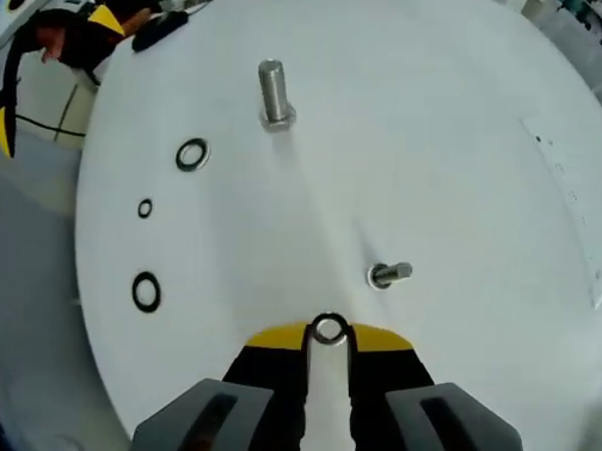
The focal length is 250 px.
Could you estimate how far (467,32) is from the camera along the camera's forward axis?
279 millimetres

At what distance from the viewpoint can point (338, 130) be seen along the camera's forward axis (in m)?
0.217

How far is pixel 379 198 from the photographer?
0.197 m

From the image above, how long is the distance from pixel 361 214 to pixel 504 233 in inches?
5.71

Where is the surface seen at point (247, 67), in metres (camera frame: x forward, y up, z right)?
(0.248, 0.182, -0.065)

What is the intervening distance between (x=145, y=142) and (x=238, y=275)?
0.179 metres

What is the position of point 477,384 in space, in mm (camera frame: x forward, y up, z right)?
(147, -142, 148)

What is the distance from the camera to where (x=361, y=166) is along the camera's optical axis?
20.5 cm

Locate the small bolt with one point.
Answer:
(391, 272)

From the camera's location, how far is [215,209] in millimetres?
201

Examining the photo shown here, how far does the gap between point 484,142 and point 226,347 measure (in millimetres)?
314

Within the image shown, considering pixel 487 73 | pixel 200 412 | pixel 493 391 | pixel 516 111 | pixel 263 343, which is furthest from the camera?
pixel 487 73

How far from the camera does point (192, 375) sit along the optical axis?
164 millimetres

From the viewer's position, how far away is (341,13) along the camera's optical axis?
283mm

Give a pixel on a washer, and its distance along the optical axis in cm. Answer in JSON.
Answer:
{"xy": [329, 332], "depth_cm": 12.6}

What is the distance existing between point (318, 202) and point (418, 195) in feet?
0.281

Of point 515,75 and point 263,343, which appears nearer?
point 263,343

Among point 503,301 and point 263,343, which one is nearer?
point 263,343

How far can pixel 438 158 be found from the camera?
0.674 ft
